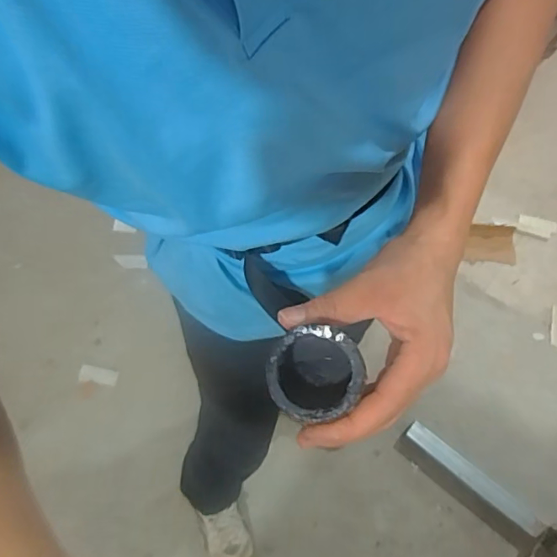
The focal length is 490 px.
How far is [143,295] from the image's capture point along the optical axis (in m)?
1.48

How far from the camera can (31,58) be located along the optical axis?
0.22 meters

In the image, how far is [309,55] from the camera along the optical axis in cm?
26.2

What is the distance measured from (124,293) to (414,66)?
1300 millimetres

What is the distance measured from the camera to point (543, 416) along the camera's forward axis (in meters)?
1.30

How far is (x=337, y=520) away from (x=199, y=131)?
1.13 meters

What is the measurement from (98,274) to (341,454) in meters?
0.87

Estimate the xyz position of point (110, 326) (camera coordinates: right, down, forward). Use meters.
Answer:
(-0.487, 0.140, 1.426)

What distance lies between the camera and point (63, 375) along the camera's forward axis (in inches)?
51.98

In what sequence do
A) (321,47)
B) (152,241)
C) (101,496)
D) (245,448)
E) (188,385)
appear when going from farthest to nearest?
(188,385), (101,496), (245,448), (152,241), (321,47)

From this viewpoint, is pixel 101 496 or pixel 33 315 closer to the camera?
pixel 101 496

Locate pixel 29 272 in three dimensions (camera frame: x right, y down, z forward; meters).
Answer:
(-0.718, -0.018, 1.421)

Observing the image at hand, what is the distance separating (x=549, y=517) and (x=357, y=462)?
44.2cm

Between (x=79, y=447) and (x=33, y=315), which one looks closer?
(x=79, y=447)

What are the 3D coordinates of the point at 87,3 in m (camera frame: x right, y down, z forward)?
(-0.082, -0.118, 0.212)

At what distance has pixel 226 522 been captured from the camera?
111.3cm

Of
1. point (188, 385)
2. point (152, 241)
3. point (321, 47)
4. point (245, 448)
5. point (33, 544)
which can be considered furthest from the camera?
point (188, 385)

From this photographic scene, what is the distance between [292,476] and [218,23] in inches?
45.28

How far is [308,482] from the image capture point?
1.20m

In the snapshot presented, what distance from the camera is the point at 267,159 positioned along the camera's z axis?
0.31m

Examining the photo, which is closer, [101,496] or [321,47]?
[321,47]

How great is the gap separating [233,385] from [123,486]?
66.9 centimetres

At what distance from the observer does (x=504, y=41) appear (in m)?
0.34
